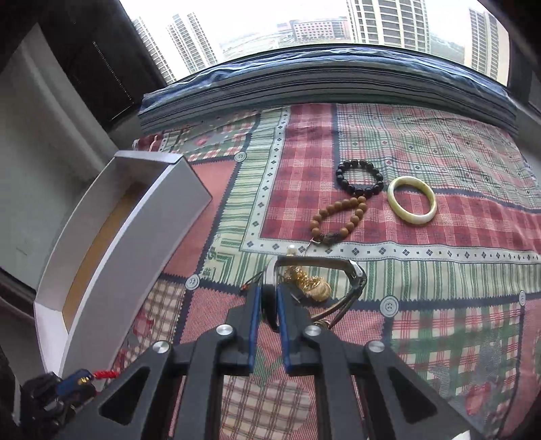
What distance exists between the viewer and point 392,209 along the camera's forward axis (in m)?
0.238

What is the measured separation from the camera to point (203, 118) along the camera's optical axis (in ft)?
1.654

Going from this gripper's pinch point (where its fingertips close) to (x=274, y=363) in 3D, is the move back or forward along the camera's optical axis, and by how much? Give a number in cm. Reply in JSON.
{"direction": "forward", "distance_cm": 6.1}

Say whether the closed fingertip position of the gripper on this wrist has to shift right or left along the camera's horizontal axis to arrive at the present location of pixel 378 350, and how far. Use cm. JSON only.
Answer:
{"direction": "right", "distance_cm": 4.1}

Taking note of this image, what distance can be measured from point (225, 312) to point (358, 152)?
313 mm

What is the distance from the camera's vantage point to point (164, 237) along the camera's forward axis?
281 mm

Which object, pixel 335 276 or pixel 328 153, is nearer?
pixel 335 276

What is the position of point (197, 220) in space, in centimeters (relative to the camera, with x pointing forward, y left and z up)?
(32.4, 11.3, 2.1)

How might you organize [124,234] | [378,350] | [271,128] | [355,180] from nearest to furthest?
[378,350] → [124,234] → [355,180] → [271,128]

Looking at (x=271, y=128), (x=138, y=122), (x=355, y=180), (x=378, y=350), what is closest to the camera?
(x=378, y=350)

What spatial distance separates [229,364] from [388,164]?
0.327 metres

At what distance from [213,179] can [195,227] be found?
0.102m

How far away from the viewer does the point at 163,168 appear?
0.284 m

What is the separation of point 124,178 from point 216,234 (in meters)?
0.357

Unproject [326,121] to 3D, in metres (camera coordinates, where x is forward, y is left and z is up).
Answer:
(0.356, -0.117, 0.222)

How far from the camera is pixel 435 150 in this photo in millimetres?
261

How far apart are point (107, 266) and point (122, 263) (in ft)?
0.080

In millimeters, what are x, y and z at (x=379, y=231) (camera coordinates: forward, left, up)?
(228, -137, 4)

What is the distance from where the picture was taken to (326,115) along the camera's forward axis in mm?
369

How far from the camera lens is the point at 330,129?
0.343m

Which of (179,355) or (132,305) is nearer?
(179,355)

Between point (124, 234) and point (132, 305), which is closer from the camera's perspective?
point (124, 234)

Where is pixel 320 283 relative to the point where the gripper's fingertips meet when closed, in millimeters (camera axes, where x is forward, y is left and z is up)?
(77, -53, -15)

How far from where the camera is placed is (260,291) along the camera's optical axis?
113mm

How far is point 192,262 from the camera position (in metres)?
0.284

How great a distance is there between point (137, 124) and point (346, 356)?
2.794 ft

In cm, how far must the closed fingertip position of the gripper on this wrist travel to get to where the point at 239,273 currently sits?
13.3
